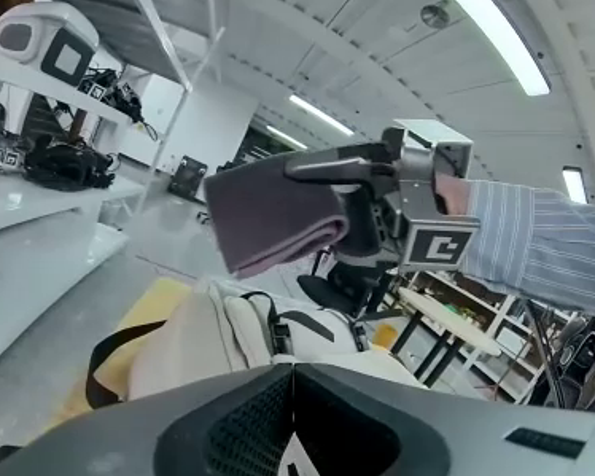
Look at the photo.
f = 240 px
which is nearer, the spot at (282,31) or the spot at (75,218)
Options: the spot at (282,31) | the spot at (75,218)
the spot at (75,218)
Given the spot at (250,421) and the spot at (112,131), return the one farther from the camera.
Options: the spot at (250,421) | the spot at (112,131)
the spot at (112,131)
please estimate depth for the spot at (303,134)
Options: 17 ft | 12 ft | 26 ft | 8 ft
17 ft
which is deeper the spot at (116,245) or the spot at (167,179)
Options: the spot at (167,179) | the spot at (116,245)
the spot at (167,179)
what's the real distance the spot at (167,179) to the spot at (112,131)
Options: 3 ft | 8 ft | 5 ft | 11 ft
11 ft
